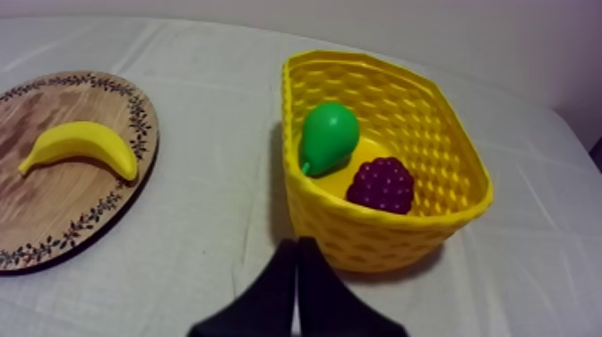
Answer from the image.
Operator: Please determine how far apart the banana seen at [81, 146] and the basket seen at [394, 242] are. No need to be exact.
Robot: Around 12 inches.
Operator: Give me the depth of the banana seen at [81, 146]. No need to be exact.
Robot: Around 12 inches.
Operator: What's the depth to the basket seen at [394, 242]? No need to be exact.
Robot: Around 9 inches.
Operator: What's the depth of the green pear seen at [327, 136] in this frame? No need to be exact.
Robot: Around 14 inches.
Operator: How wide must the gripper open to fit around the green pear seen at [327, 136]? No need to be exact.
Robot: Around 2 inches.
